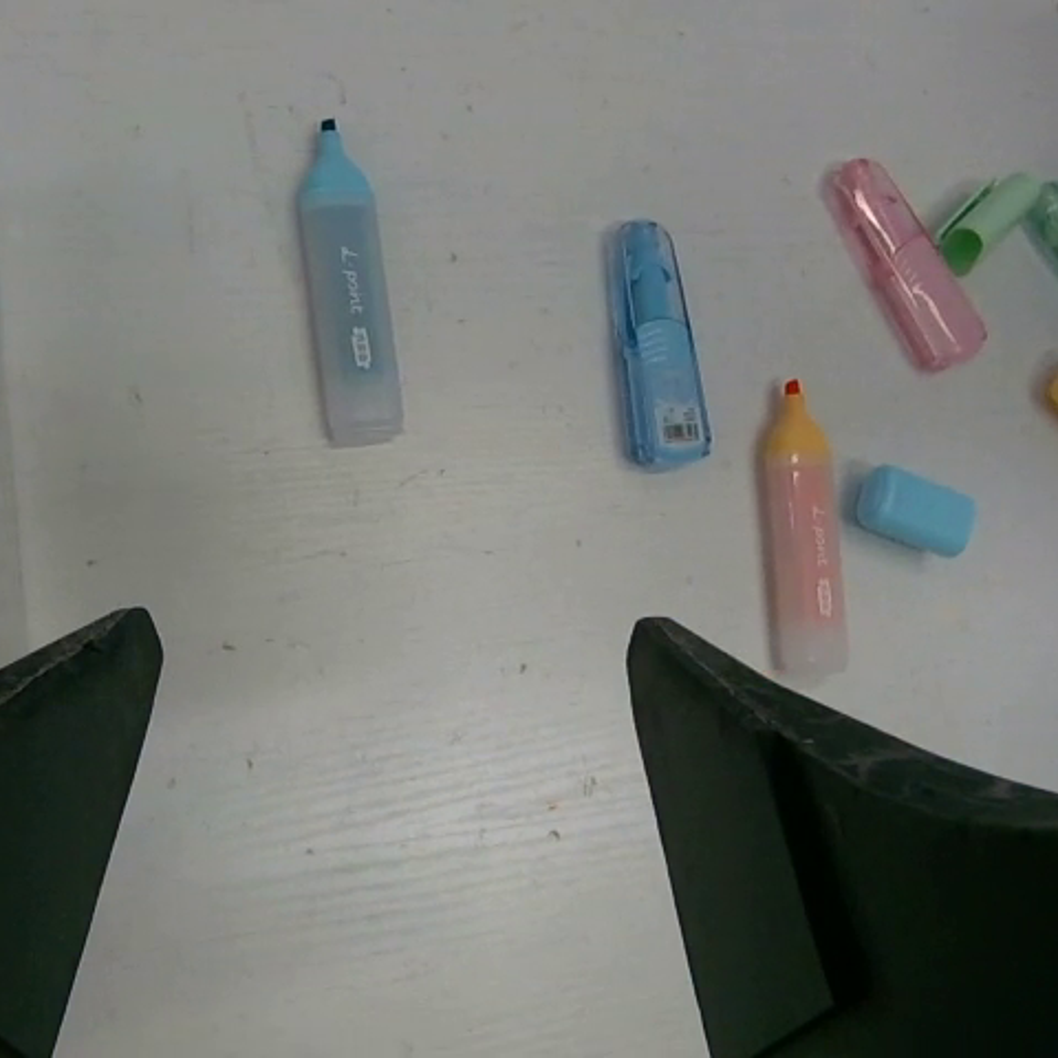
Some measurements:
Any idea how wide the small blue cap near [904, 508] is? about 0.023 meters
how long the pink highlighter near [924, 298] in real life about 0.085 meters
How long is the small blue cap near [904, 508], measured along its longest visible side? about 0.044 meters
